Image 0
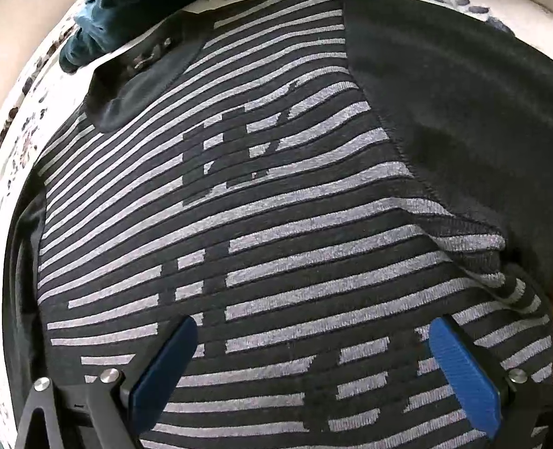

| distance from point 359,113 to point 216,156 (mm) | 94 |
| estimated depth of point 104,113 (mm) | 240 |
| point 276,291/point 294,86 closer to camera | point 276,291 |
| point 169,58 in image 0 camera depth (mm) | 220 |
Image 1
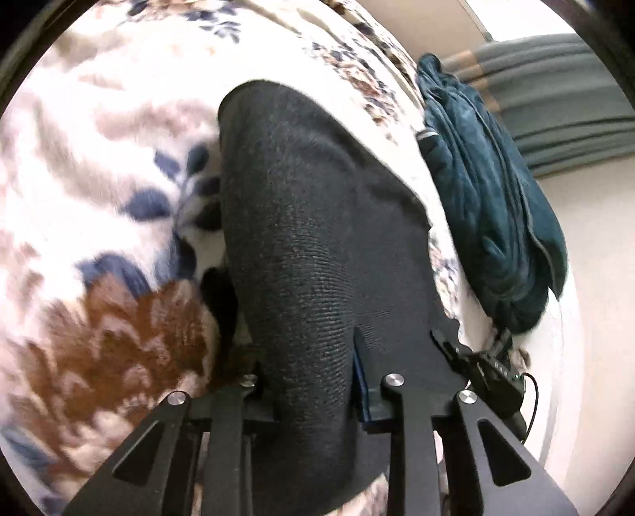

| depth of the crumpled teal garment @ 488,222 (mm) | 404 |
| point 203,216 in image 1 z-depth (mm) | 119 |
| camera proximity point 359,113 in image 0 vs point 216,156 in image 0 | point 359,113 in image 0 |
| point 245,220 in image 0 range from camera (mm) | 158 |
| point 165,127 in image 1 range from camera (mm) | 102 |
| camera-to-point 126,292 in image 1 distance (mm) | 84 |
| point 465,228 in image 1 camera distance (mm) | 424 |
